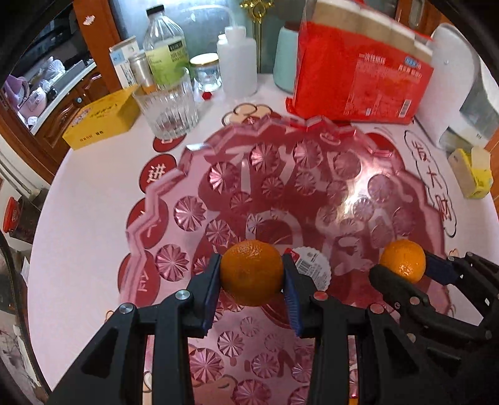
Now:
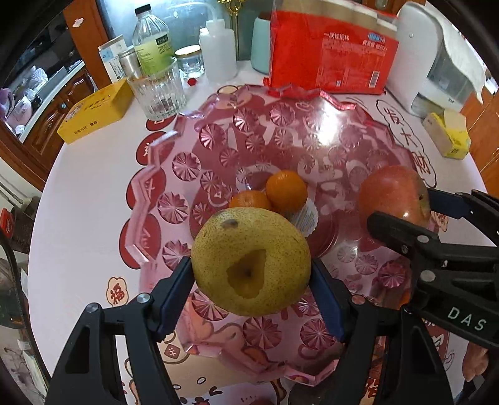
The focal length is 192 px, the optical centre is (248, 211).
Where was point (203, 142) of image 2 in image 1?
[211, 184]
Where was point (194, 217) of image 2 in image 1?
[195, 273]
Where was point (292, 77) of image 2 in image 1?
[319, 102]
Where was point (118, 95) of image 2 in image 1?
[124, 106]
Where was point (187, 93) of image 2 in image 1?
[201, 109]
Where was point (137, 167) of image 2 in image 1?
[140, 195]
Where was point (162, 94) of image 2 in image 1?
[170, 110]
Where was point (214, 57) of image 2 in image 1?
[232, 70]
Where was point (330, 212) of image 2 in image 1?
[345, 272]
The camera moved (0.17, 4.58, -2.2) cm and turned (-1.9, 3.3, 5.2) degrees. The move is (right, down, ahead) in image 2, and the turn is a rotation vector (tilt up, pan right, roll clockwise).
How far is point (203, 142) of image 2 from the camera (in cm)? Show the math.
Same point in image 1: (211, 184)
Lens distortion: too large to triangulate
Depth ≈ 18.0 cm
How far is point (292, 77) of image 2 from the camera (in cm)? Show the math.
Same point in image 1: (319, 102)
Lens distortion: too large to triangulate
Depth ≈ 24.4 cm
